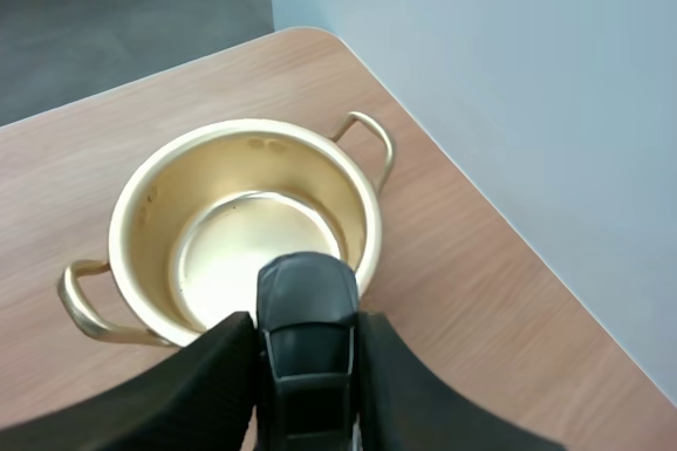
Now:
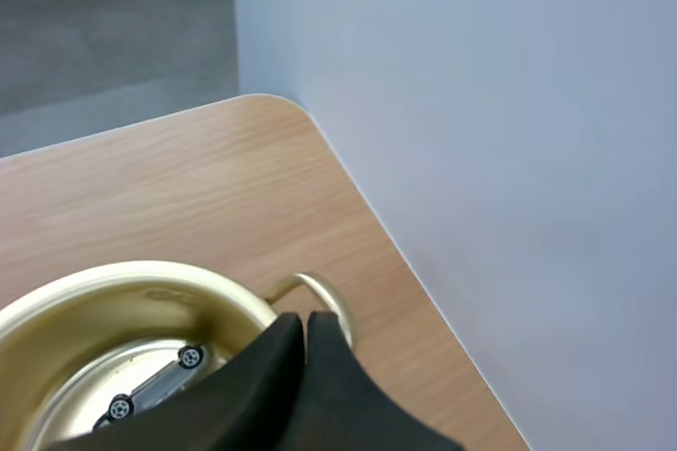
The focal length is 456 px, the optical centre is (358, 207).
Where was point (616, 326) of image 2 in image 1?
[571, 110]
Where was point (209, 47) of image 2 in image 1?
[232, 32]
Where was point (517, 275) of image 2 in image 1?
[505, 104]
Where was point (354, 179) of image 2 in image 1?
[381, 81]
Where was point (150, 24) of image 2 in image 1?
[177, 17]
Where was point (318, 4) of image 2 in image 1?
out of view
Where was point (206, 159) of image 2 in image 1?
[266, 76]
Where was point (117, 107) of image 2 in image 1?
hidden
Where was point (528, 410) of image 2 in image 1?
[529, 218]
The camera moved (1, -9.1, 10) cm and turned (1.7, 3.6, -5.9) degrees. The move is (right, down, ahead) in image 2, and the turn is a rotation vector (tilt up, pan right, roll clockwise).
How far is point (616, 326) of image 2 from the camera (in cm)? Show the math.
Match in image 1: (571, 110)
Lens distortion: small
Without the rotation = (571, 110) rotated by (-1.7, -3.6, 5.9) degrees = (544, 147)
Disparity in y = 147 - 326 = -179 px
Pixels from centre = 147 - 207 = -60 px
Depth = (focal length × move down - pixels from centre × move ahead) / disparity = (456 × (-9.1) - (-60) × 10) / (-179) = (-4149.6 - (-600)) / (-179) = -3549.6 / (-179) = 19.8 cm
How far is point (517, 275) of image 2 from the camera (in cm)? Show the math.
Match in image 1: (505, 104)
Lens distortion: small
Without the rotation = (505, 104) rotated by (-1.7, -3.6, 5.9) degrees = (482, 134)
Disparity in y = 134 - 275 = -141 px
Pixels from centre = 134 - 207 = -73 px
Depth = (focal length × move down - pixels from centre × move ahead) / disparity = (456 × (-9.1) - (-73) × 10) / (-141) = (-4149.6 - (-730)) / (-141) = -3419.6 / (-141) = 24.3 cm
